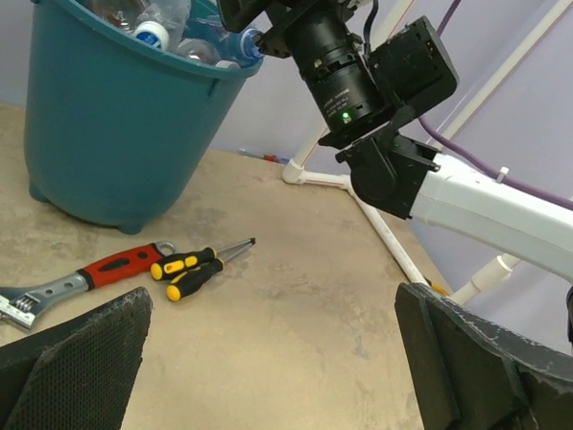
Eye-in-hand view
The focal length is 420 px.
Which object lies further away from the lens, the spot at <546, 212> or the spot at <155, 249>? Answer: spot at <155, 249>
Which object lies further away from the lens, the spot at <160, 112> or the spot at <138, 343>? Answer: spot at <160, 112>
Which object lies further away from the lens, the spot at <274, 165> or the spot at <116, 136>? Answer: spot at <274, 165>
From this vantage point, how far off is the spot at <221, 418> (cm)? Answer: 45.1
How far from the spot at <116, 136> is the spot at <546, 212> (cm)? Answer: 41.9
